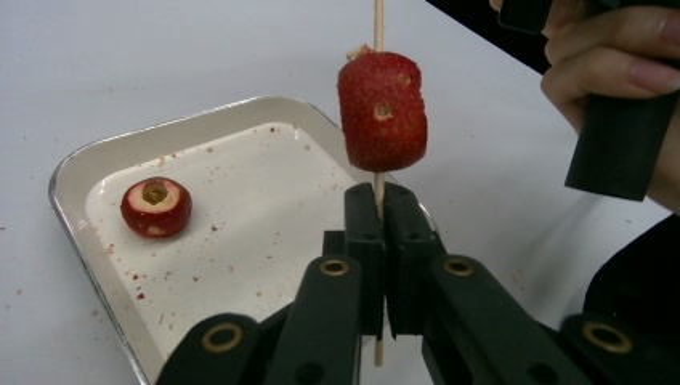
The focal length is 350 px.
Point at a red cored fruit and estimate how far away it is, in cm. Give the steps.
Position in the image: (156, 199)
Endpoints: (156, 177), (156, 238)
Apparent span = 238 - 177 = 61 px
Actual span ≈ 2.9 cm
Depth = focal length · actual span / apparent span = 350 · 2.9 / 61 = 16.6 cm
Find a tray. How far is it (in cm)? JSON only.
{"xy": [254, 154], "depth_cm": 21.5}
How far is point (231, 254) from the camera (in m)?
0.17
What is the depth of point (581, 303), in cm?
20.2
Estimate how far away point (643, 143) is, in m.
0.11
